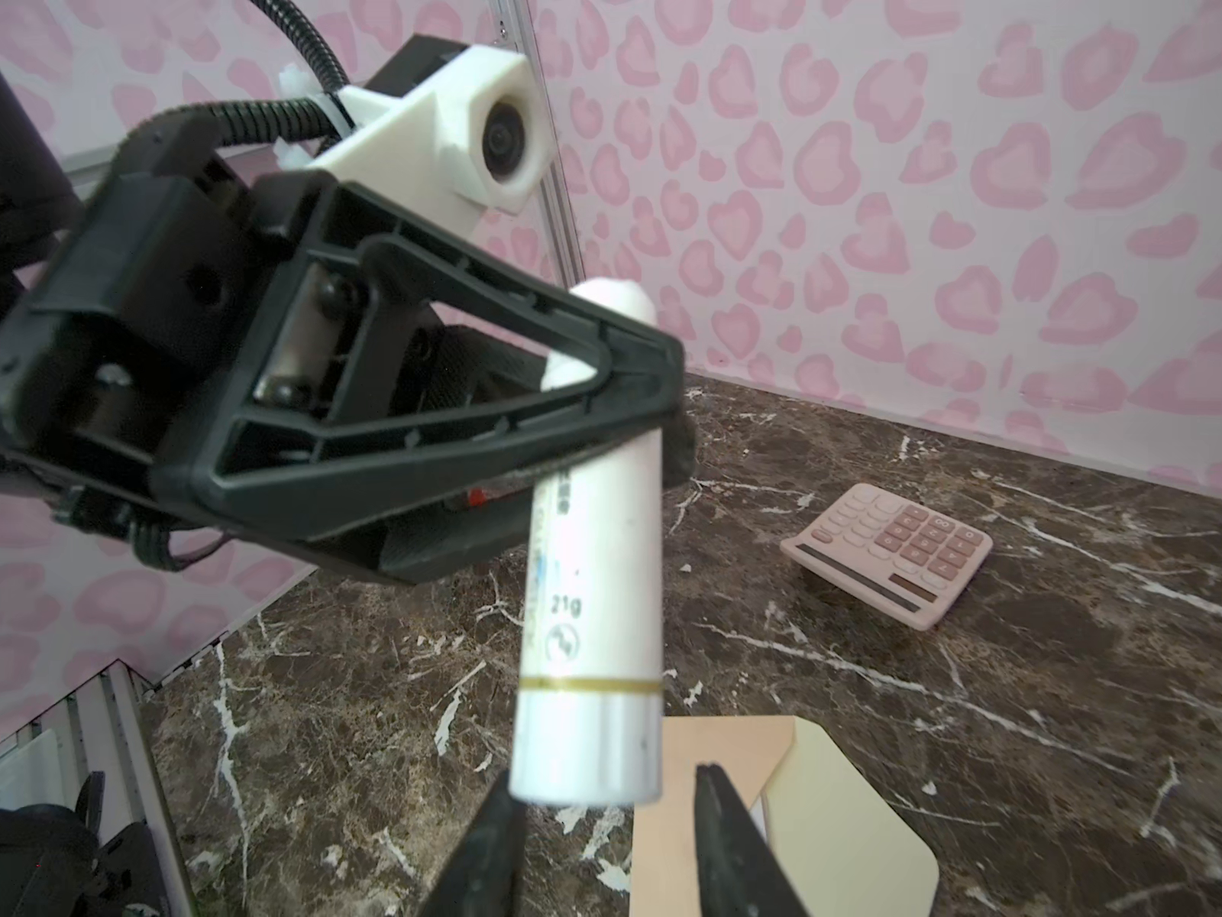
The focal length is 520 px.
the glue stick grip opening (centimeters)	2.3
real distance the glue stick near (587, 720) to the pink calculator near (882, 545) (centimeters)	42.8
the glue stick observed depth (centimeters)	7.9
